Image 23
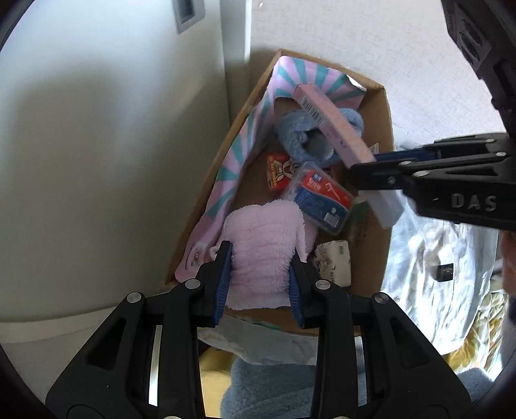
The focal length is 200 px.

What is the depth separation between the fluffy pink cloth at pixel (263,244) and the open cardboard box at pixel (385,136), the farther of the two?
8.2 cm
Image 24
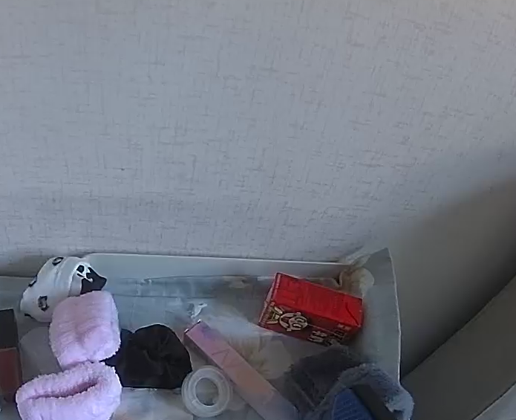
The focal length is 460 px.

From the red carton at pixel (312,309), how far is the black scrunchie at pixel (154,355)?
14.8 cm
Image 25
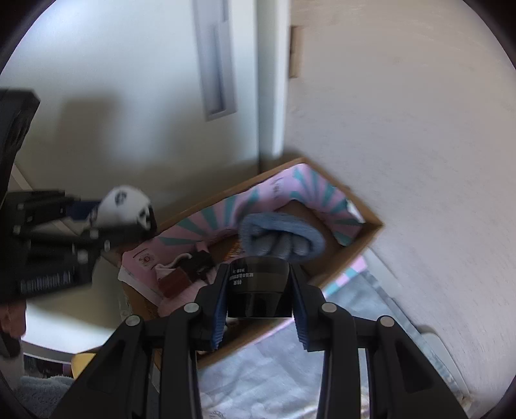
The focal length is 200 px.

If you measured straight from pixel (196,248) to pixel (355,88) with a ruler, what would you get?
31.0 cm
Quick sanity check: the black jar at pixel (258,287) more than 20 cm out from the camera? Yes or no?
No
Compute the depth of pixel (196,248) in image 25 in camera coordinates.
29.0 cm
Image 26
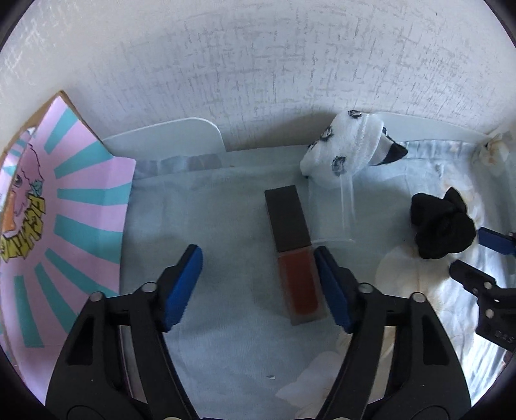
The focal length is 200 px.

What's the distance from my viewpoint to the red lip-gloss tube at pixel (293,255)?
11.0 cm
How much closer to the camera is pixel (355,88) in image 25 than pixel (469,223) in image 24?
31.3 cm
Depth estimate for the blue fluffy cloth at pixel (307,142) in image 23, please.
20.2 cm
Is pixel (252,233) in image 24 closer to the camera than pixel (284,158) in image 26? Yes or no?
No
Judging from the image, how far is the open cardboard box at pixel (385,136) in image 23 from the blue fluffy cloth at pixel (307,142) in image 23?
10.4 cm
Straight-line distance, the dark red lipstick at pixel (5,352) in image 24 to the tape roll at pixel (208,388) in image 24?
17.2 cm
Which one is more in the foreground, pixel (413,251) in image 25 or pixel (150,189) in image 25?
Pixel (413,251) in image 25
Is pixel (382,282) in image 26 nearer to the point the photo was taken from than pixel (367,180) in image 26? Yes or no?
Yes
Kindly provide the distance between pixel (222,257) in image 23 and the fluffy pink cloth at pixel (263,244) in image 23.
2.3 cm
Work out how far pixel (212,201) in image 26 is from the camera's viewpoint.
15.5 cm
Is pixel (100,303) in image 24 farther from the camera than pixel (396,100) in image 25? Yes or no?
Yes
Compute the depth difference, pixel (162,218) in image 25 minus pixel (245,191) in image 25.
5.0 cm
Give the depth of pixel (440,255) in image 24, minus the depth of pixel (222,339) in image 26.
40.0 cm
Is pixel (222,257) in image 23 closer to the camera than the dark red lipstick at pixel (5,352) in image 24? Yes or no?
Yes
